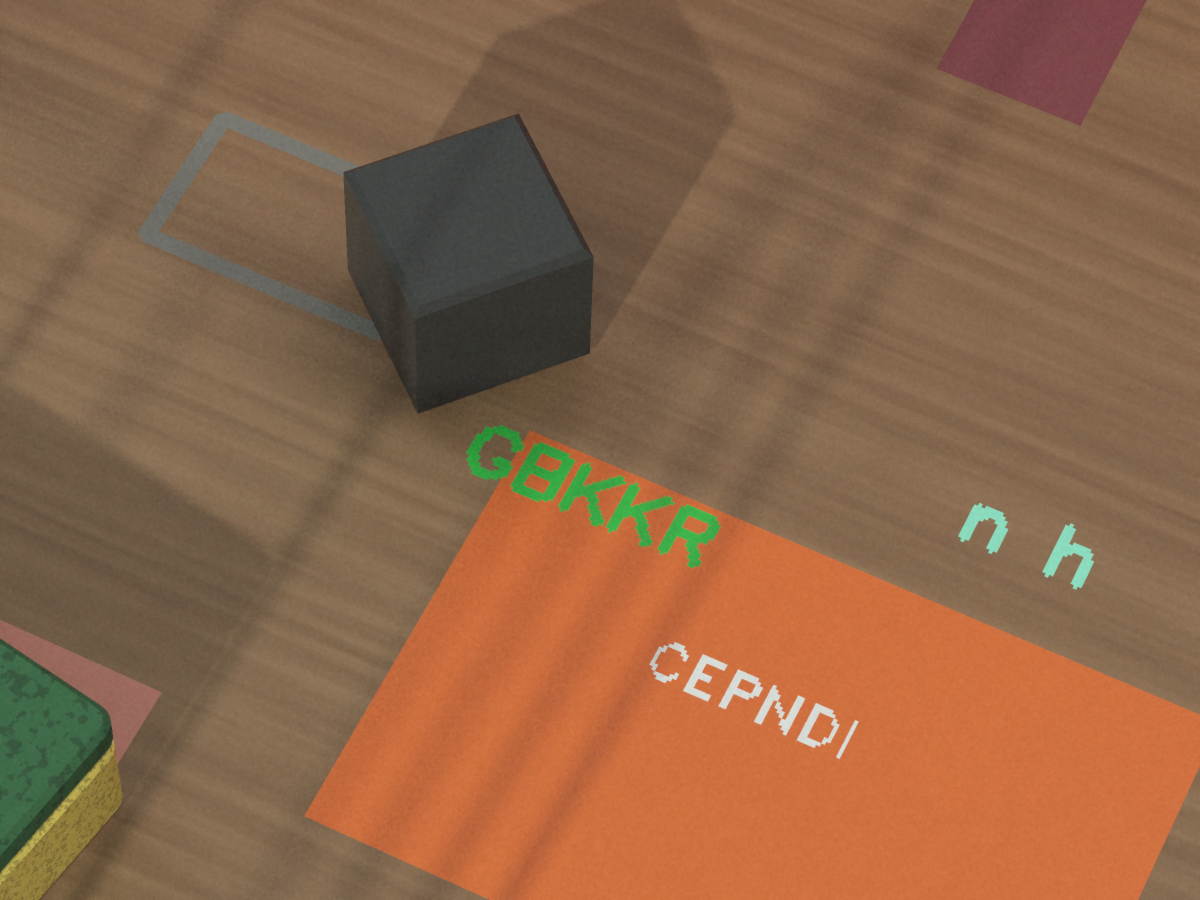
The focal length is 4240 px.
| the cube @ column 468, row 262 depth | 61 centimetres |
| pixel column 359, row 252 camera distance | 63 centimetres |
| pixel column 743, row 617 / the cube @ column 468, row 262 distance | 6 centimetres |
| depth reading for pixel column 10, row 716 | 57 centimetres |
| measured depth of pixel column 743, row 617 | 61 centimetres |
| pixel column 450, row 237 range from camera | 61 centimetres |
| pixel column 185, row 278 observed depth | 64 centimetres |
